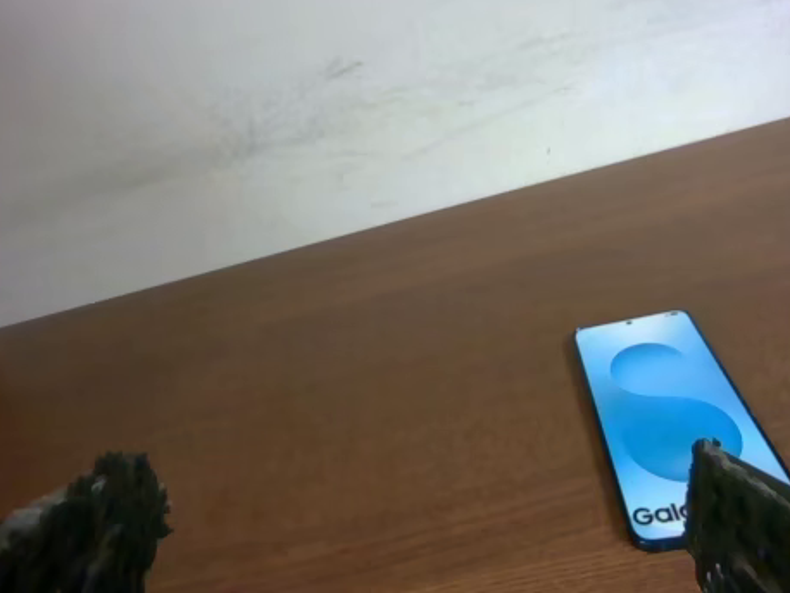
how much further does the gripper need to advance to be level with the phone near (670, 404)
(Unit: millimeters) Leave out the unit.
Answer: 175
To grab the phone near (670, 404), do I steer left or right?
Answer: right
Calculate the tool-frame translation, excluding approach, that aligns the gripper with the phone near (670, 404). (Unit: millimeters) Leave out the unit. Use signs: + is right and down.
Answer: (133, 122)
